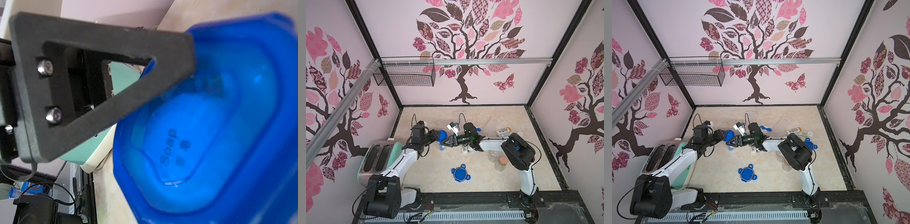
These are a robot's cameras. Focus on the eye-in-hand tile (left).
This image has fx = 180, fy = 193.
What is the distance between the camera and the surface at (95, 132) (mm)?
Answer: Approximately 77 millimetres.
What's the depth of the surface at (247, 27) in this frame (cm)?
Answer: Approximately 7.3 centimetres.
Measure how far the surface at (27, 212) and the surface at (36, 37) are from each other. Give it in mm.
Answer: Approximately 331 millimetres.
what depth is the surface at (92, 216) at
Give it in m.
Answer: Approximately 0.359 metres.
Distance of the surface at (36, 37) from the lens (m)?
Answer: Approximately 0.070 metres.
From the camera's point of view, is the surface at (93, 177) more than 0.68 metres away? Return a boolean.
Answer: False
